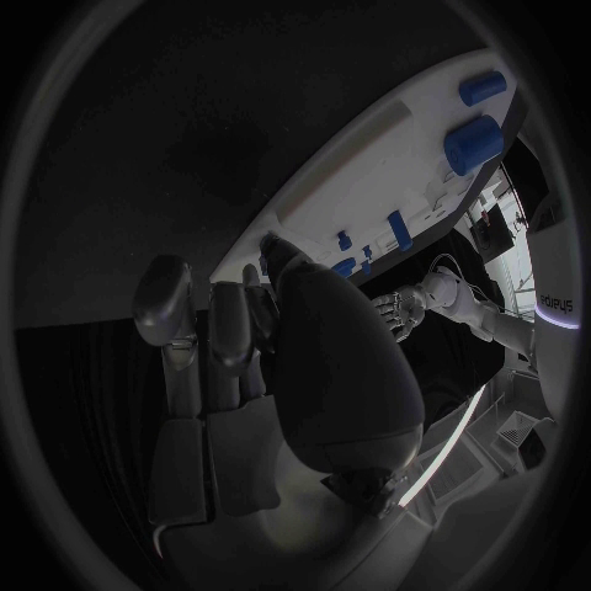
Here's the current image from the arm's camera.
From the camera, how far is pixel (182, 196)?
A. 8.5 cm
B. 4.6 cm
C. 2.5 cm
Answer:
A
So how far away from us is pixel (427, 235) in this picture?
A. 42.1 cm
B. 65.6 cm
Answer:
A
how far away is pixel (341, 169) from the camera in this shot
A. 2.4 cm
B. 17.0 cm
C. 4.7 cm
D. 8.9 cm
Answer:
D
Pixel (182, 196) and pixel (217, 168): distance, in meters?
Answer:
0.027 m
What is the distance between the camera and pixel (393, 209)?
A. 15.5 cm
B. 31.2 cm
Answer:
A
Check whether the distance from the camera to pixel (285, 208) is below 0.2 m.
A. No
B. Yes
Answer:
B
